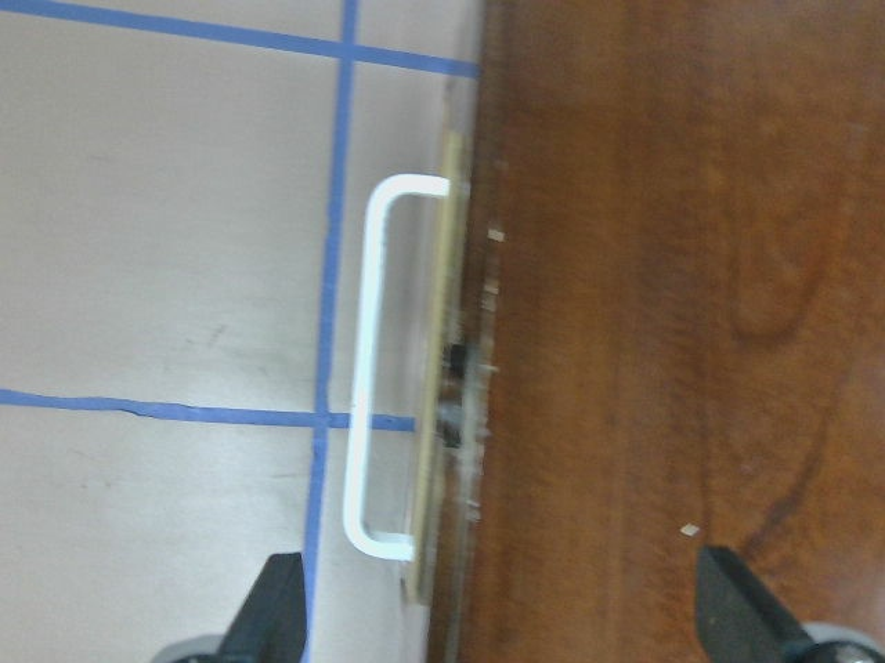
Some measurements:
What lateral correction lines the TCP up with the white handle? 46 mm to the left, roughly.
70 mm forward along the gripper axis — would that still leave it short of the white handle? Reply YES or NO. YES.
